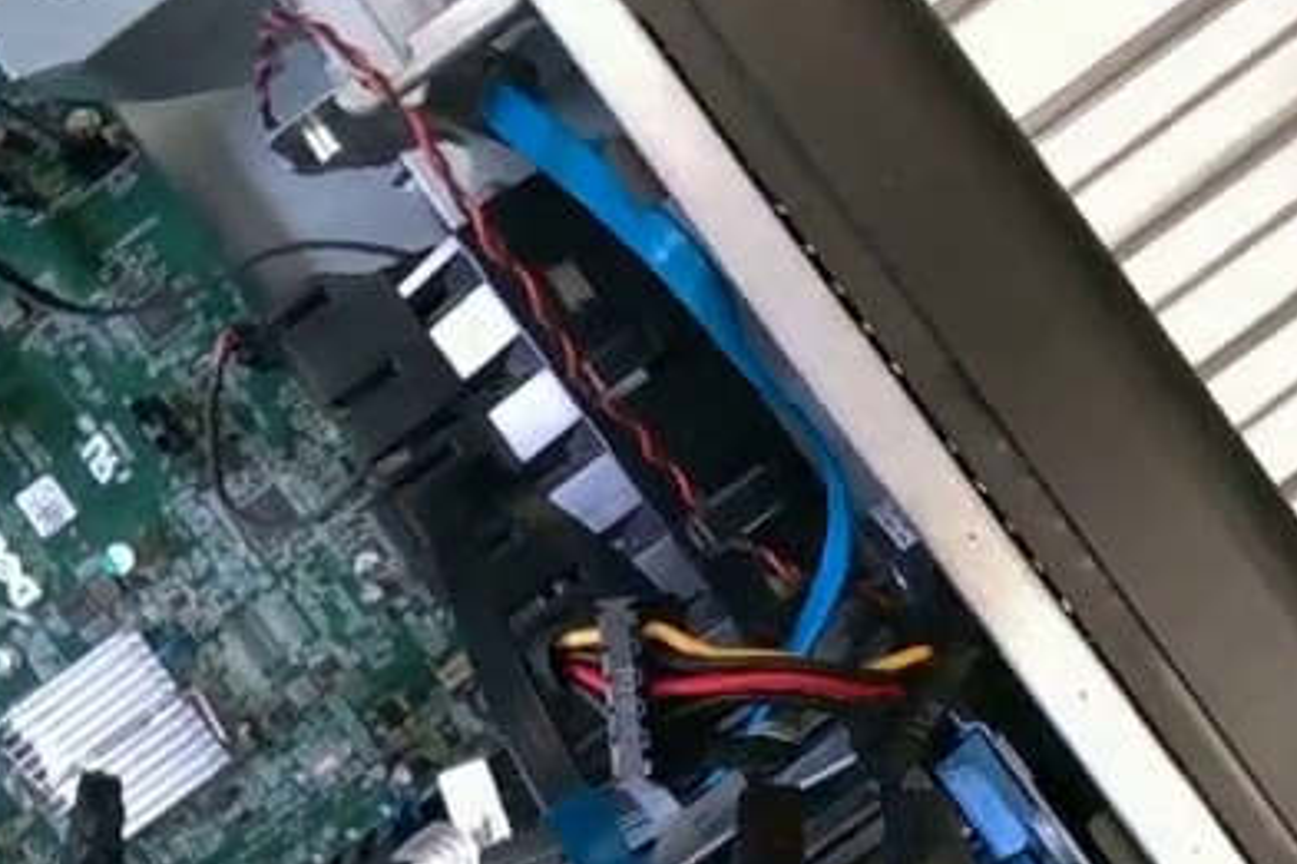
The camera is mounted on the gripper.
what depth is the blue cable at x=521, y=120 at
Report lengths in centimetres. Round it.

21

